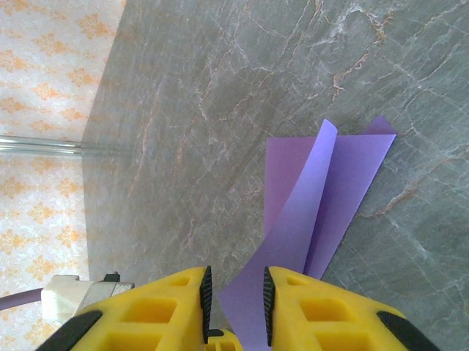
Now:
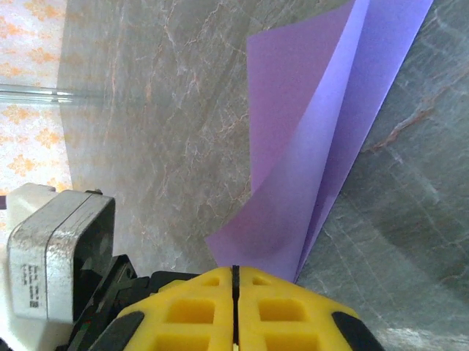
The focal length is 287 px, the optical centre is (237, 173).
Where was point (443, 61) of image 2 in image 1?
[420, 157]
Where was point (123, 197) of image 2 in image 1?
[144, 247]
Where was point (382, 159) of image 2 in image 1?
[382, 223]
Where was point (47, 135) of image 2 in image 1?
[67, 185]
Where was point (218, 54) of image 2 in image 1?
[246, 132]
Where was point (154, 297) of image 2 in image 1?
on the gripper
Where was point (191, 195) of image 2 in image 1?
[217, 247]
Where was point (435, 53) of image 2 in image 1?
[414, 151]
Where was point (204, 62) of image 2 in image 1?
[233, 136]
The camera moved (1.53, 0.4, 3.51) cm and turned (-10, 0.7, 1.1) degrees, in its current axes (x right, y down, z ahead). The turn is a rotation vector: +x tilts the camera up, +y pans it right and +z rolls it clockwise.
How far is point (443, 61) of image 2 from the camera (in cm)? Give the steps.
In image 1: (420, 157)
Lens distortion: small
Without the rotation = (420, 157) rotated by (10, -0.7, -1.1) degrees = (419, 102)
Disparity in y = 102 - 61 = 41 px
Pixels from centre = 102 - 173 = -71 px
Depth = (focal length × move down - pixels from centre × move ahead) / disparity = (287 × 0.4 - (-71) × 3.51) / 41 = (114.8 - (-249.21)) / 41 = 364.01 / 41 = 8.9 cm
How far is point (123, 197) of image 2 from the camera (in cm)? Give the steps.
In image 1: (144, 247)
Lens distortion: small
Without the rotation = (144, 247) rotated by (10, -0.7, -1.1) degrees = (144, 197)
Disparity in x = 144 - 123 = 21 px
Pixels from centre = 144 - 237 = -93 px
Depth = (focal length × move right - pixels from centre × move ahead) / disparity = (287 × 1.53 - (-93) × 3.51) / 21 = (439.11 - (-326.43)) / 21 = 765.54 / 21 = 36.5 cm
